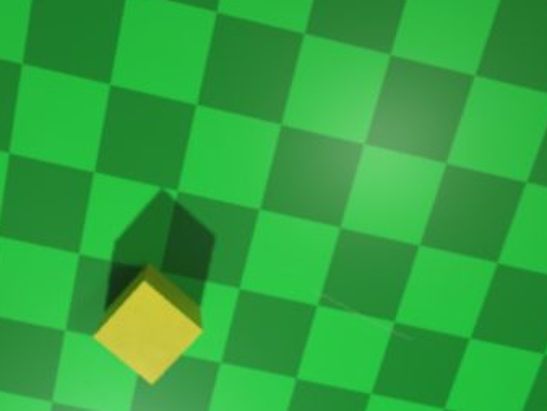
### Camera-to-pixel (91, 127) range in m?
0.258

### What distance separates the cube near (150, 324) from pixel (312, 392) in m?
0.099

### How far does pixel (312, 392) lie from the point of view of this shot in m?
0.291

